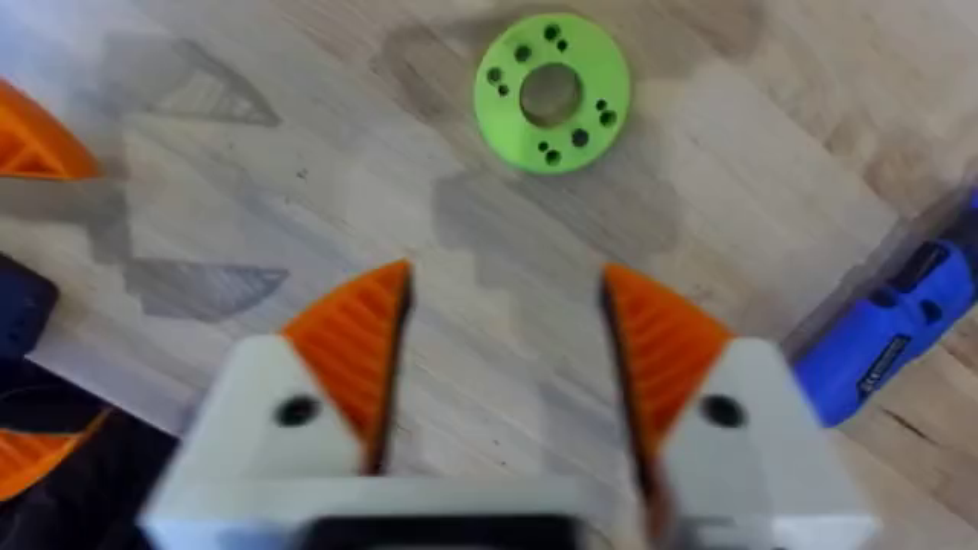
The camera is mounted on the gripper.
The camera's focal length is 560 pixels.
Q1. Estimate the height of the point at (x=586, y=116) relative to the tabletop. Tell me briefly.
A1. Its height is 2.0 cm.

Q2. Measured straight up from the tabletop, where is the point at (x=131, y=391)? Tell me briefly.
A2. Its height is 0.0 cm.

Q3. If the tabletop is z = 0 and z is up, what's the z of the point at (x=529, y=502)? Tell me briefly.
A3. Its height is 29.0 cm.

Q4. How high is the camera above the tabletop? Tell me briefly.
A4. It's 35.0 cm up.

